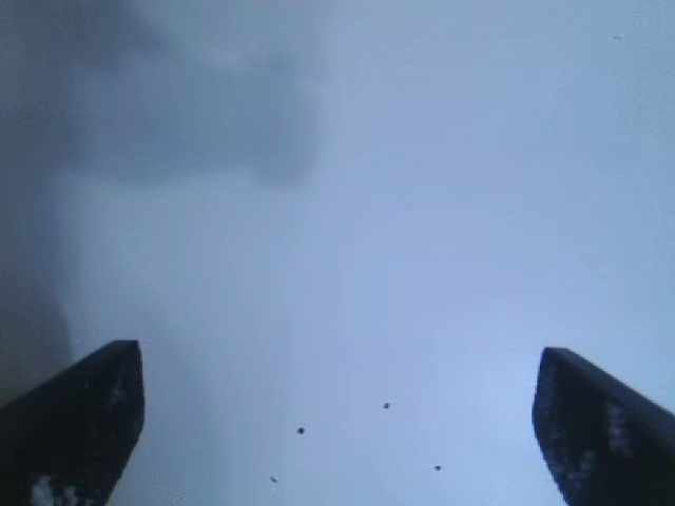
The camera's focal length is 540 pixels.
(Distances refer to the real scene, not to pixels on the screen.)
How far apart, point to point, are pixel column 500, row 81 and pixel column 174, row 141?
The distance separating pixel column 500, row 81 and pixel column 174, row 141 is roughly 17.2 centimetres.

I'd like the distance from the camera to pixel column 355, row 234.
The range from the camera to pixel column 355, row 234 is 28.9 centimetres.

How far is pixel column 174, row 141 from me, looking through this camera?
From the lens, pixel column 174, row 141 is about 27.7 centimetres away.

Pixel column 195, row 34 and pixel column 519, row 27: distance?
Measured in 3D, the distance from pixel column 195, row 34 to pixel column 519, row 27 is 16.9 centimetres.

How much is the distance from pixel column 355, row 234 to pixel column 113, row 232?
Pixel column 355, row 234 and pixel column 113, row 232 sit about 12.4 centimetres from each other.

please estimate depth for pixel column 195, row 34
The range from the camera to pixel column 195, row 34 is 27.7 centimetres.

